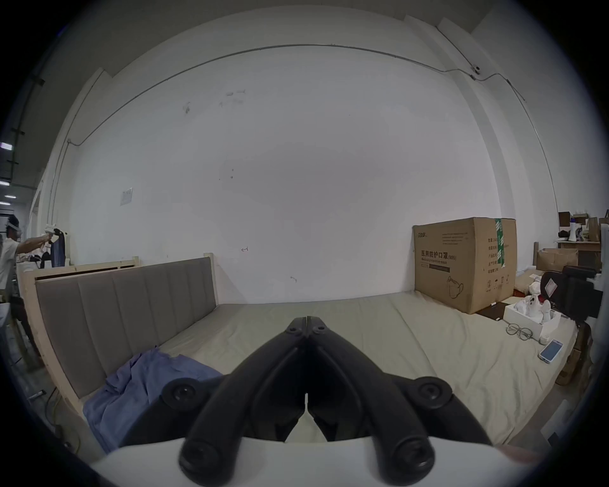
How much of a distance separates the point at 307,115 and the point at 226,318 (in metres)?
1.567

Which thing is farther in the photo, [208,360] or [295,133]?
[295,133]

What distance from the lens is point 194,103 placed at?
1217 mm

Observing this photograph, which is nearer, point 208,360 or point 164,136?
point 208,360

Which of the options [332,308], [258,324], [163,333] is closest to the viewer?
[163,333]

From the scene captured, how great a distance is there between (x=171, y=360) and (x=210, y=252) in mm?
881

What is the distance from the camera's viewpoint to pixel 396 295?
1.137 meters

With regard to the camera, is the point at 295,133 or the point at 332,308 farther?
the point at 295,133

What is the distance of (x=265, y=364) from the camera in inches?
2.50

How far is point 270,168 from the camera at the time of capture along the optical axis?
1.214 meters

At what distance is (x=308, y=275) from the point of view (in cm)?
121.8

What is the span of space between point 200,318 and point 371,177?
1482 mm

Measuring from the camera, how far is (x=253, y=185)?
121.5 cm

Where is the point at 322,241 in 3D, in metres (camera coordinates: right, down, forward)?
(0.117, -0.021, 1.217)

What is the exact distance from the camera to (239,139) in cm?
121.5

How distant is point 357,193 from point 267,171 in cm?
66.6

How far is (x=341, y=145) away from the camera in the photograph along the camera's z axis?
1210mm

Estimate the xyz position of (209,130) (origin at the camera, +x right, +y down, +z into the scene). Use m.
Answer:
(-0.823, -0.985, 1.216)

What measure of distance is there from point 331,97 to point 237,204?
121.4 cm

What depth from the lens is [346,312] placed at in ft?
3.131

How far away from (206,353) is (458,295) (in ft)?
4.080

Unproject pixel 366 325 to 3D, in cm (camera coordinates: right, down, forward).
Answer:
(29.0, 38.0, 76.2)

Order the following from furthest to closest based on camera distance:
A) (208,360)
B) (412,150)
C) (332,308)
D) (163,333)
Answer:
1. (412,150)
2. (332,308)
3. (163,333)
4. (208,360)
